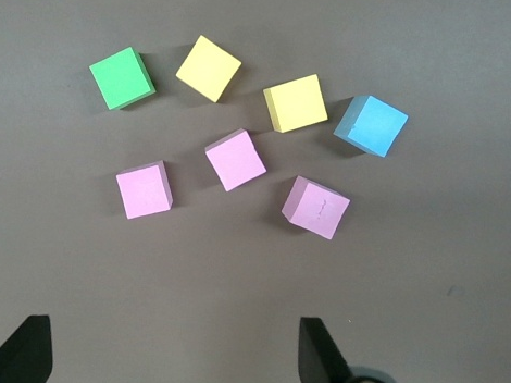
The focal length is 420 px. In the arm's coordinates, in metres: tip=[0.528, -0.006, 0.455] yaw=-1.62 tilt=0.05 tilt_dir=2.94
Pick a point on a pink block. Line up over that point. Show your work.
Pink block: pixel (233, 156)
Going straight down, the gripper lands at: (196, 182)
Gap right in the image: about 0.050 m
Gap up in the image: about 0.043 m
Image right, in the arm's axes = (cos(yaw), sin(yaw)) = (cos(-1.62), sin(-1.62)) = (-0.049, -0.999)
Image up, in the arm's axes = (-sin(yaw), cos(yaw)) = (0.999, -0.049)
Move = gap right * image right + gap up * image up = 0.050 * (-0.049, -0.999) + 0.043 * (0.999, -0.049) = (0.041, -0.052) m
New position = tip + move = (0.528, -0.006) + (0.041, -0.052) = (0.569, -0.058) m
Distance to move = sqrt(0.041^2 + (-0.052)^2) = 0.066 m
Lined up already (within 0.02 m)? 0.066 >= 0.02, so no
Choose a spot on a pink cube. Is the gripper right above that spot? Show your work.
Pink cube: pixel (146, 193)
Going straight down, the gripper lands at: (196, 182)
Gap right in the image: about -0.066 m
Gap up in the image: about -0.005 m
Image right, in the arm's axes = (cos(yaw), sin(yaw)) = (cos(-1.62), sin(-1.62)) = (-0.049, -0.999)
Image up, in the arm's axes = (-sin(yaw), cos(yaw)) = (0.999, -0.049)
Move = gap right * image right + gap up * image up = -0.066 * (-0.049, -0.999) + (-0.005) * (0.999, -0.049) = (-0.002, 0.066) m
New position = tip + move = (0.528, -0.006) + (-0.002, 0.066) = (0.526, 0.060) m
Distance to move = sqrt((-0.002)^2 + 0.066^2) = 0.066 m
Lined up (within 0.02 m)? 0.066 >= 0.02, so no
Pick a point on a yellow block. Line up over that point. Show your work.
Yellow block: pixel (209, 68)
Going straight down, the gripper lands at: (196, 182)
Gap right in the image: about 0.021 m
Gap up in the image: about 0.156 m
Image right, in the arm's axes = (cos(yaw), sin(yaw)) = (cos(-1.62), sin(-1.62)) = (-0.049, -0.999)
Image up, in the arm's axes = (-sin(yaw), cos(yaw)) = (0.999, -0.049)
Move = gap right * image right + gap up * image up = 0.021 * (-0.049, -0.999) + 0.156 * (0.999, -0.049) = (0.155, -0.029) m
New position = tip + move = (0.528, -0.006) + (0.155, -0.029) = (0.683, -0.035) m
Distance to move = sqrt(0.155^2 + (-0.029)^2) = 0.158 m
Lined up already (within 0.02 m)? 0.158 >= 0.02, so no
